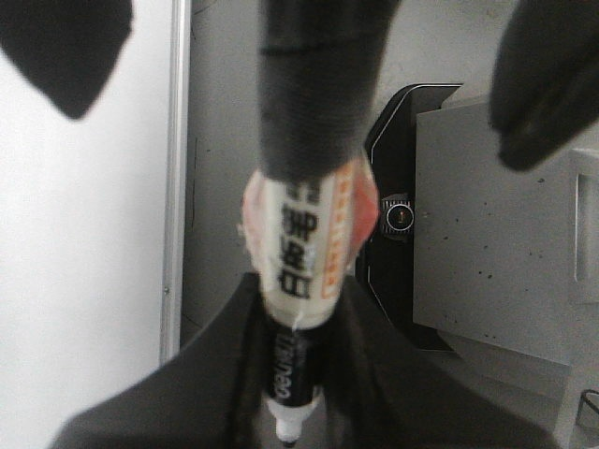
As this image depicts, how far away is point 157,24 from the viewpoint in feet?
1.15

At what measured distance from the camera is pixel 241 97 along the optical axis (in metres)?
1.06

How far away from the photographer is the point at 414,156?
898 mm

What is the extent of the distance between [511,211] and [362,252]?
46.1 centimetres

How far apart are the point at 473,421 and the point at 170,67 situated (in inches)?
13.81

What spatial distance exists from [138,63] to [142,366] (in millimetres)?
225

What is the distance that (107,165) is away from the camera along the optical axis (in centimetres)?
31.8

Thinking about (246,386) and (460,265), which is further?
(460,265)

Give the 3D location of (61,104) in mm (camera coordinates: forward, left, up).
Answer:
(76, 39, 16)

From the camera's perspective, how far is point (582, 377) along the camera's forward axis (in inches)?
17.43

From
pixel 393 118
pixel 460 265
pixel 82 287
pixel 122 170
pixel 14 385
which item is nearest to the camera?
pixel 14 385

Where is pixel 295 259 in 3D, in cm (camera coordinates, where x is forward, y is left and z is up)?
(9.0, 0.1, -1.1)

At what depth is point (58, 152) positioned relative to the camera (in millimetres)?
290

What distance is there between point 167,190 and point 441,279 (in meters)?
0.51

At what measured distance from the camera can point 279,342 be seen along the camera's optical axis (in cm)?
10.4

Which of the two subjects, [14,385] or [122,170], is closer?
[14,385]

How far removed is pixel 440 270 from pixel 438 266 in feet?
0.03

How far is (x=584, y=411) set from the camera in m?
0.42

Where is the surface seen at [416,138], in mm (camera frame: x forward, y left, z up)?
(841, -213, 119)

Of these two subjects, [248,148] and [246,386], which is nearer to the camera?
[246,386]

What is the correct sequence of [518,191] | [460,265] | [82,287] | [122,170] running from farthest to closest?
[460,265], [518,191], [122,170], [82,287]

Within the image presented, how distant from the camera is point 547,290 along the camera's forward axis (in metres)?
0.50

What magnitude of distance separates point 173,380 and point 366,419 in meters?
0.03
